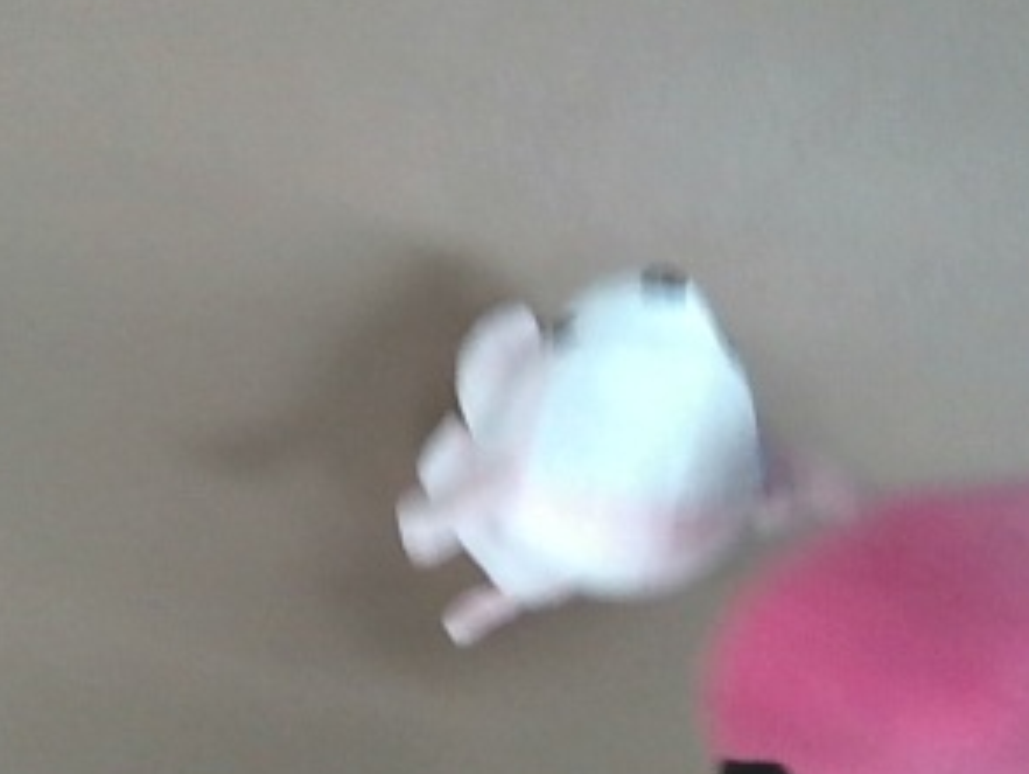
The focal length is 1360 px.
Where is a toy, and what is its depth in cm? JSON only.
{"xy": [600, 471], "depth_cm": 49.4}
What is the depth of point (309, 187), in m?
0.57
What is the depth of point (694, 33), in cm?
59.0
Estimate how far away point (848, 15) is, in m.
0.60
